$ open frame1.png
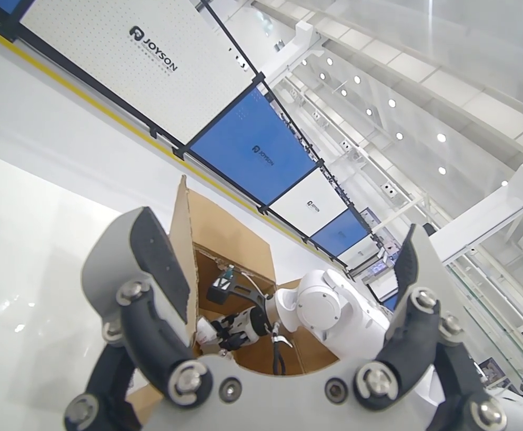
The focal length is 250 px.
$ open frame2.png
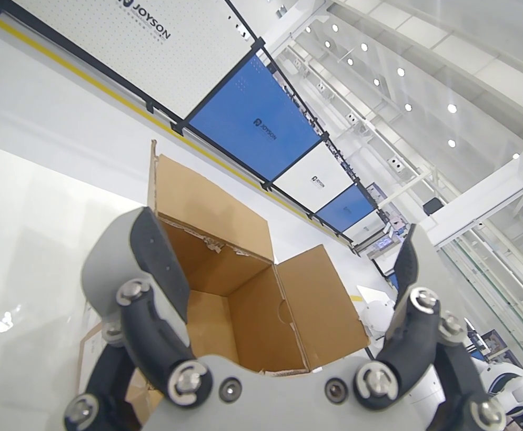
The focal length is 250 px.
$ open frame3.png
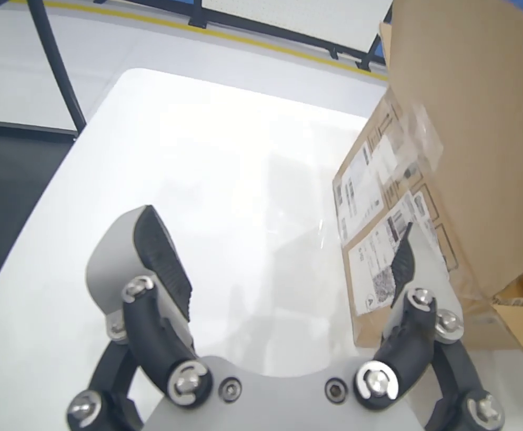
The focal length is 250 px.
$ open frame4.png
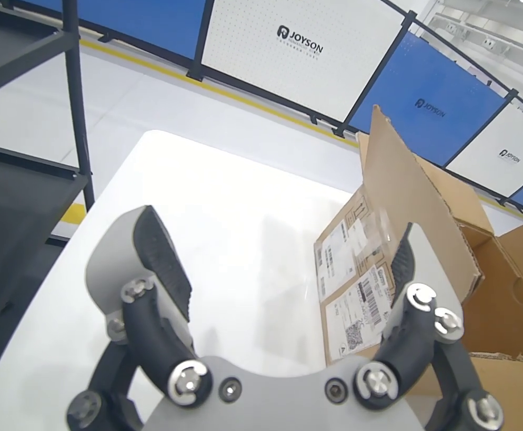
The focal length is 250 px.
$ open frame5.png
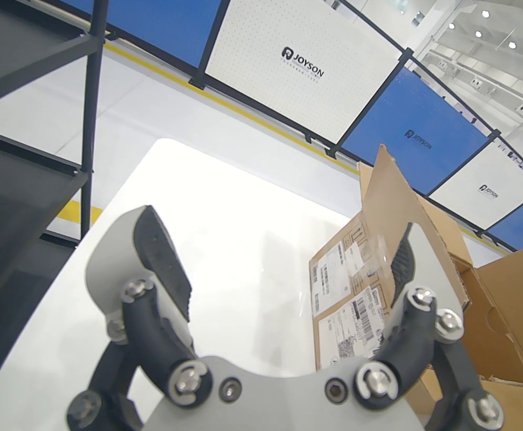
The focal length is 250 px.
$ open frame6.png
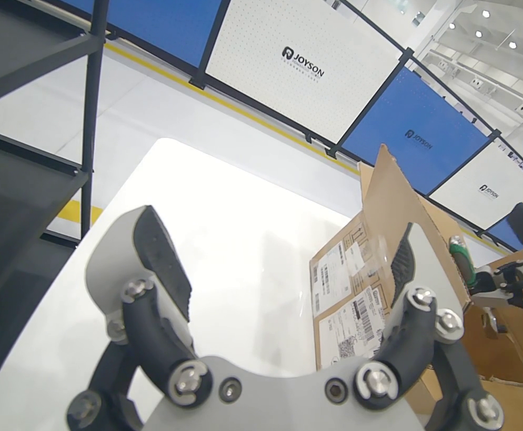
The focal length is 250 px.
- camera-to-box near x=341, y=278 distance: 37 centimetres
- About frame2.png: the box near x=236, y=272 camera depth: 56 centimetres
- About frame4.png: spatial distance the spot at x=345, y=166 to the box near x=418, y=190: 211 centimetres
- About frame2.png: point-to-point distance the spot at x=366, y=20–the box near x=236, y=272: 719 centimetres
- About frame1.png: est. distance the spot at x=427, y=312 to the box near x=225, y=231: 49 centimetres
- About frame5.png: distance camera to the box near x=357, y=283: 34 centimetres
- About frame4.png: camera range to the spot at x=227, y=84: 229 centimetres
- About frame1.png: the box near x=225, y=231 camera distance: 55 centimetres
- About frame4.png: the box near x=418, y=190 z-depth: 19 centimetres
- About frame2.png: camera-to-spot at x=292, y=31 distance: 573 centimetres
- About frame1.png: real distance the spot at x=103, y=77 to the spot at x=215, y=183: 139 centimetres
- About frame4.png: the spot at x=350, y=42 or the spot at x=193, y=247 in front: the spot at x=193, y=247
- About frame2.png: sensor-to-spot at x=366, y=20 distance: 543 centimetres
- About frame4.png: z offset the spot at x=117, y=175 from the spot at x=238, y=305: 7 centimetres
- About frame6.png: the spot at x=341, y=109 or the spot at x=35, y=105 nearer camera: the spot at x=35, y=105
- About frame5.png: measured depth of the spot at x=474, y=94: 454 centimetres
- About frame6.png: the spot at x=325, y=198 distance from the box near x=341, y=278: 178 centimetres
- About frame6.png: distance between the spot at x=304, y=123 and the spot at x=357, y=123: 55 centimetres
